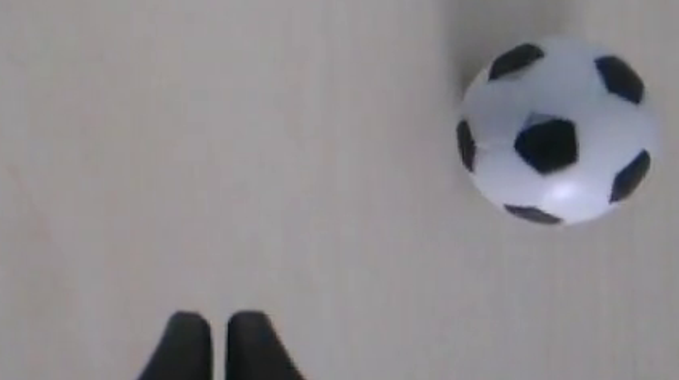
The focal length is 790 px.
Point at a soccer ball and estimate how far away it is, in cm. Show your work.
Location: (557, 132)
Endpoints: (512, 50), (603, 214)
Span in pixels = √((603 − 512)² + (214 − 50)²) = 188 px
Real span ≈ 3.4 cm
Distance from the camera = focal length × real span / span in pixels = 790 × 3.4 / 188 = 14.3 cm
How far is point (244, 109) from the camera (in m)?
0.166
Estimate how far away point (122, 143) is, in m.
0.163
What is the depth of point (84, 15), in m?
0.160
